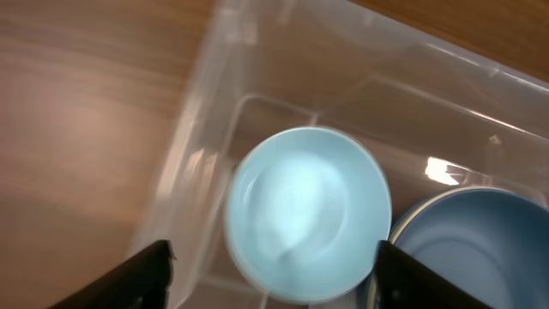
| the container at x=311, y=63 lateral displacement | right by 2.6 cm |
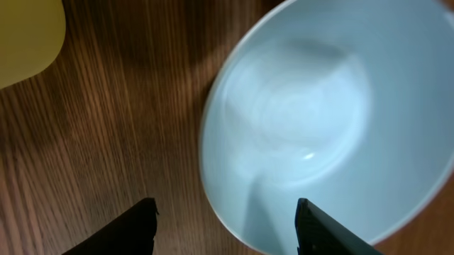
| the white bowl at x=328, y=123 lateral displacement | right by 6.4 cm |
